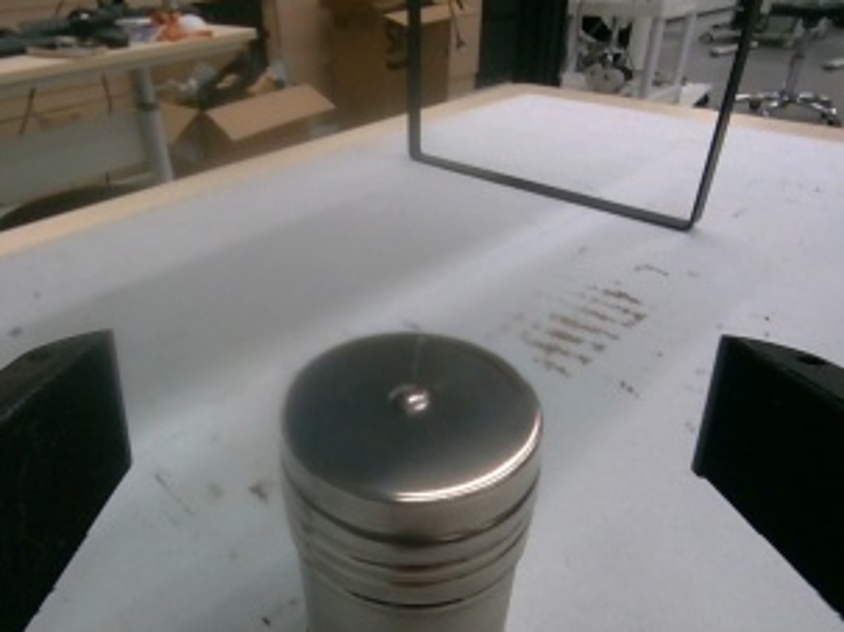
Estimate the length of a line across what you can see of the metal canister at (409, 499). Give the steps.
Physical span ~ 3.7 cm
Endpoints: (285, 499), (533, 499)
Span in pixels = 533 - 285 = 248 px
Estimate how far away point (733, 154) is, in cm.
41.7
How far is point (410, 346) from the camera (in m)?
0.106
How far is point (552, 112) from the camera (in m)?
0.524
